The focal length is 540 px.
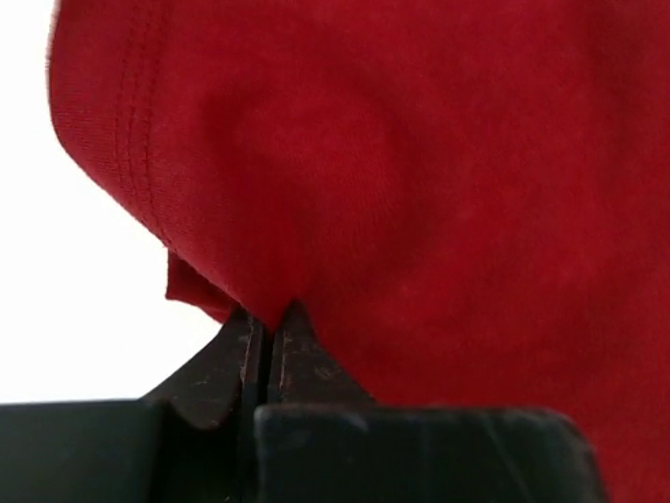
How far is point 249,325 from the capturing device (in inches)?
4.54

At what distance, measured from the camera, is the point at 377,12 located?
0.125 m

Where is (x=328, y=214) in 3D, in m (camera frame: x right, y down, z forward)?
(-0.002, -0.009, 0.134)

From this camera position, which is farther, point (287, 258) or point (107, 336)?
point (107, 336)

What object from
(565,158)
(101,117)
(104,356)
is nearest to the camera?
(101,117)

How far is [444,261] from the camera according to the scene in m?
0.145

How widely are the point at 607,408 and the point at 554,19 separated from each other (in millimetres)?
110

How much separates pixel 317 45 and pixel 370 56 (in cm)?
1.3

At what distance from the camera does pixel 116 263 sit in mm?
152

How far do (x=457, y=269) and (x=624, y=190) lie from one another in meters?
0.048

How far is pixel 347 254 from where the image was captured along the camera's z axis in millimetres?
138

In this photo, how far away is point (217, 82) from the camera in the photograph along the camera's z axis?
12.1 centimetres

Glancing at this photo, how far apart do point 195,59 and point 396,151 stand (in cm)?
5.3

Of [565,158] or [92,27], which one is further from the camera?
[565,158]

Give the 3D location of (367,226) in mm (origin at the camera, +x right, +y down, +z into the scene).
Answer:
(8, -6, 137)

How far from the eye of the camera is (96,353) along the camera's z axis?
0.162 m

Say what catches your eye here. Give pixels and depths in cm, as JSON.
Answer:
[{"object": "red cloth", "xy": [445, 117], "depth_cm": 13.5}]

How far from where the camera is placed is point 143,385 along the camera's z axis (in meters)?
0.165
